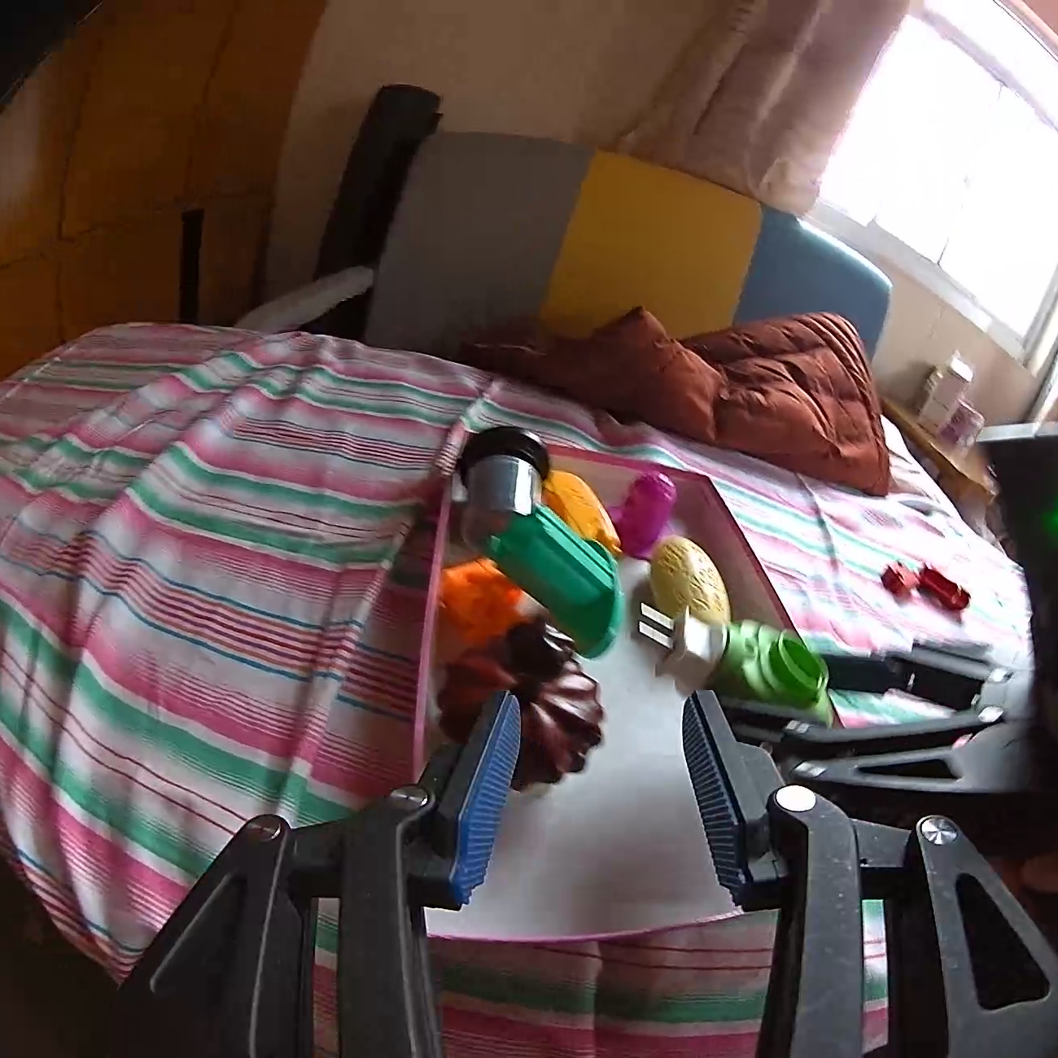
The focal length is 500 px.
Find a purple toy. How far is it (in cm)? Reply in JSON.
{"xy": [640, 519], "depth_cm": 31.9}
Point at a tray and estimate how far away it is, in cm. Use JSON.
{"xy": [600, 854], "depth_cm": 17.2}
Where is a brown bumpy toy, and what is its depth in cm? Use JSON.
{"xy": [531, 662], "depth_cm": 15.5}
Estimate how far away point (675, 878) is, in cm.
17.0
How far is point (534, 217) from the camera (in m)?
0.818
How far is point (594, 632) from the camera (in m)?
0.232
